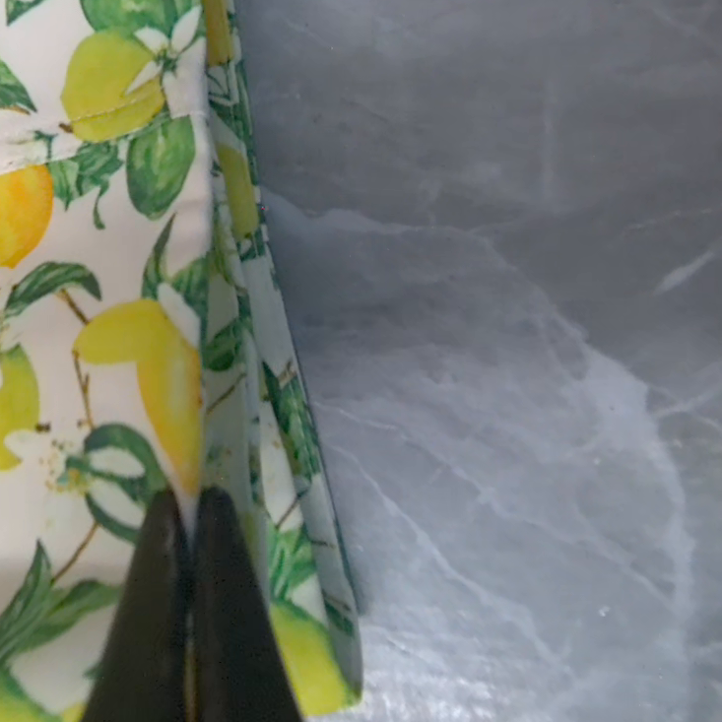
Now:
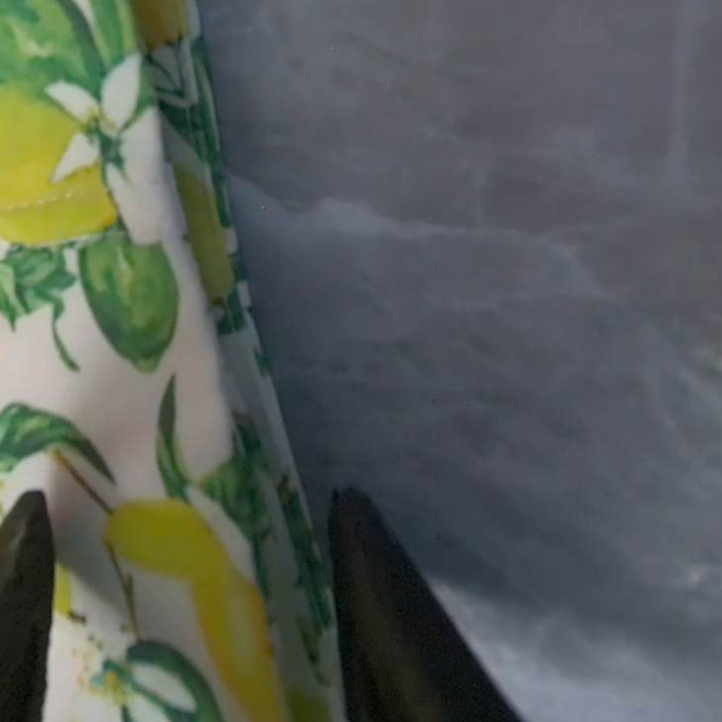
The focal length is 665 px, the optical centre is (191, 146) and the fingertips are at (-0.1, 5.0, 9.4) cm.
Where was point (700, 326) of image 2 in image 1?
[564, 286]
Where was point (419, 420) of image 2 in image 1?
[394, 359]
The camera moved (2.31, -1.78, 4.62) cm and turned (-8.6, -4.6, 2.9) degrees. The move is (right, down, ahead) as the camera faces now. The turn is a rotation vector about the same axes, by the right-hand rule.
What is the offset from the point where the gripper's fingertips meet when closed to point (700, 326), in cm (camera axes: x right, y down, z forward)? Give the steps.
Same point in image 1: (564, 286)
Lens distortion: small
Corrected for the turn = (564, 286) rotated by (8.6, 4.6, -2.9) degrees = (634, 168)
Disparity in y = 168 − 326 = -158 px
Pixels from centre = 168 − 146 = 22 px
Depth = (focal length × move down − pixels from centre × move ahead) / disparity = (665 × (-1.78) − 22 × 4.62) / (-158) = (-1183.7 − 101.64) / (-158) = -1285.34 / (-158) = 8.1 cm
Right of the camera = (x − centre x) × depth / focal length = (700 − 191) × 8.1 / 665 = 6.2 cm
Down from the camera = (y − centre y) × depth / focal length = (326 − 146) × 8.1 / 665 = 2.2 cm
Offset = (right, down, depth) − fingertips = (6.2, 2.2, 8.1) − (-0.1, 5.0, 9.4) = (6.3, -2.8, -1.3) cm
Between the fingers? no
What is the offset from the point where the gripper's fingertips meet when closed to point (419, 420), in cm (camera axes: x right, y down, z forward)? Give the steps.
Same point in image 1: (394, 359)
Lens distortion: small
Corrected for the turn = (394, 359) rotated by (8.6, 4.6, -2.9) degrees = (454, 246)
Disparity in y = 246 − 420 = -174 px
Pixels from centre = 246 − 146 = 100 px
Depth = (focal length × move down − pixels from centre × move ahead) / disparity = (665 × (-1.78) − 100 × 4.62) / (-174) = (-1183.7 − 462) / (-174) = -1645.7 / (-174) = 9.5 cm
Right of the camera ≈ 3.2 cm
Down from the camera ≈ 3.6 cm
Offset = (right, down, depth) − fingertips = (3.2, 3.6, 9.5) − (-0.1, 5.0, 9.4) = (3.3, -1.4, 0.1) cm
Between the fingers? maybe
